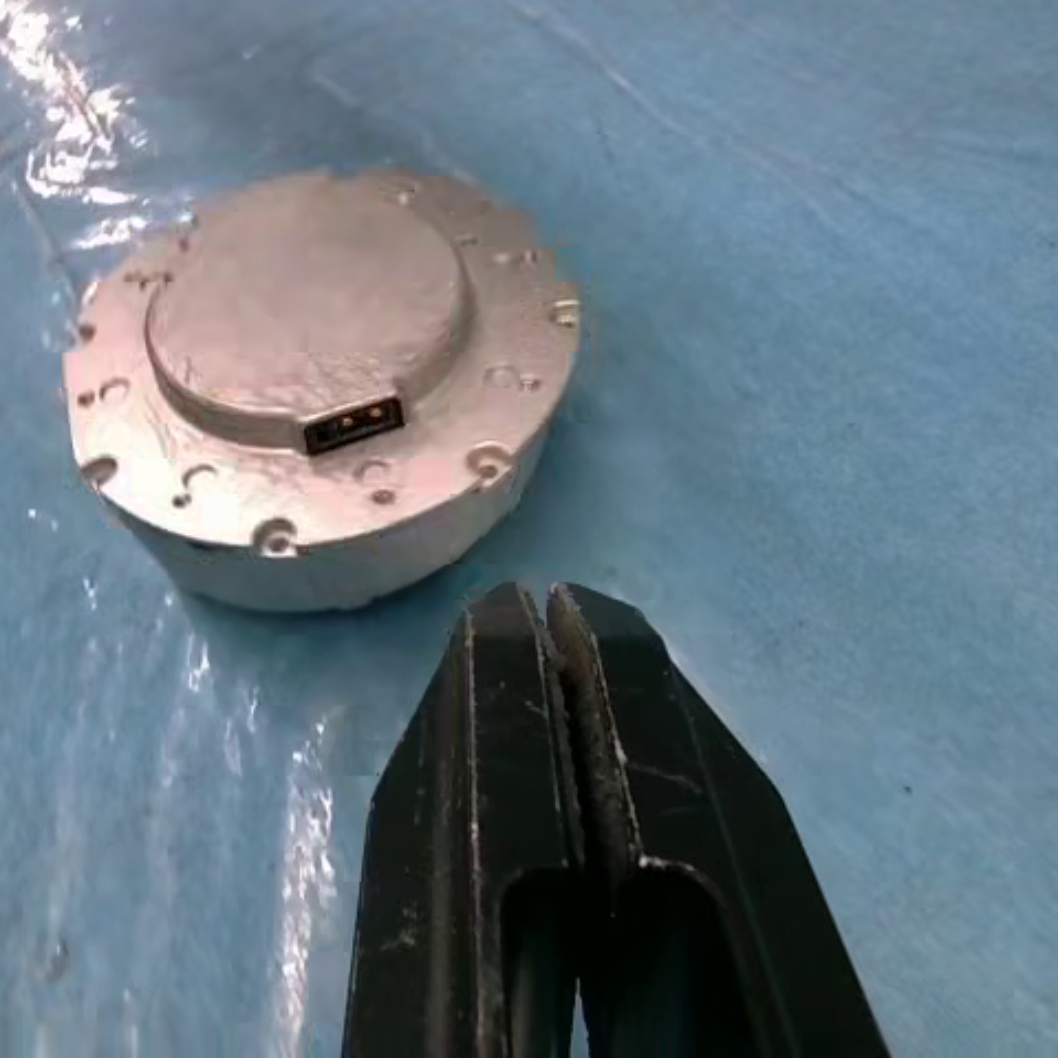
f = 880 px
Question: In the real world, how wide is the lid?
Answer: ~96 mm.

